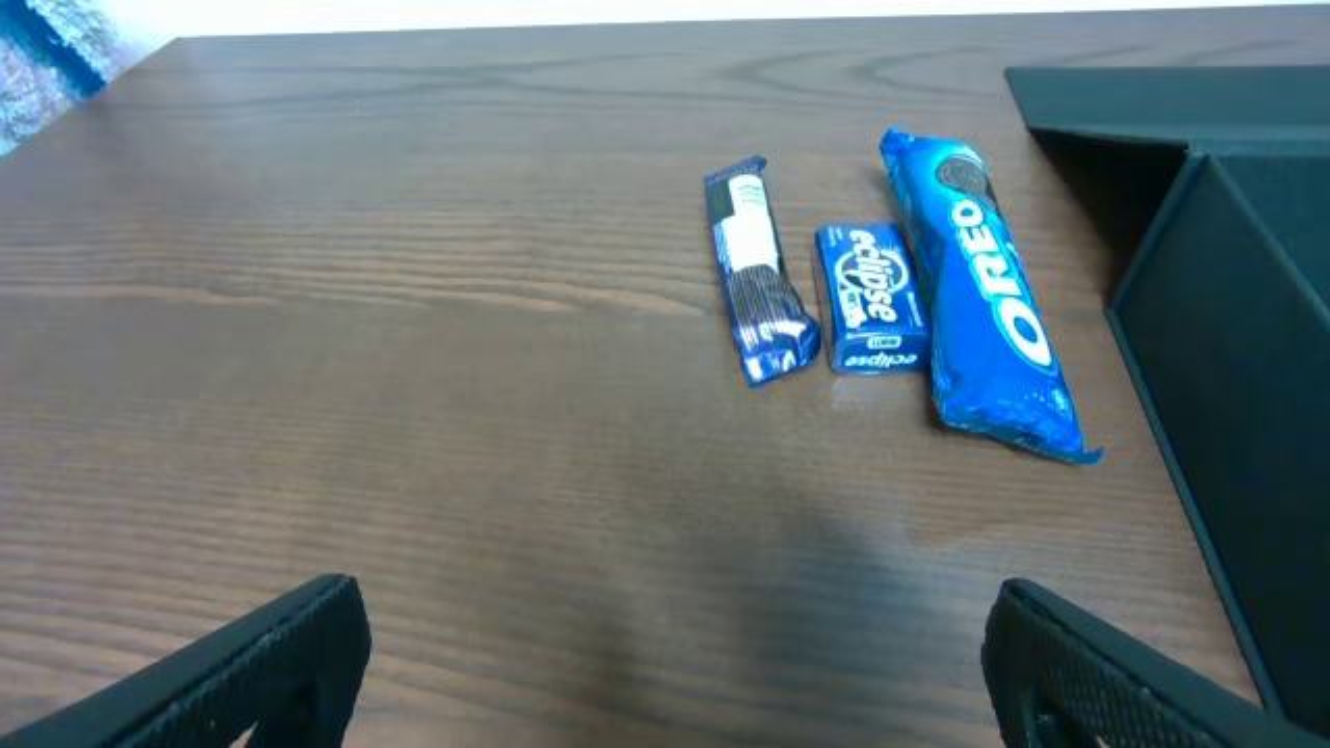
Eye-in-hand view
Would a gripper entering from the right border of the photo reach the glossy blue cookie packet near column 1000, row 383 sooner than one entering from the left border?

Yes

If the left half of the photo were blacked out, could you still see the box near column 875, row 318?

Yes

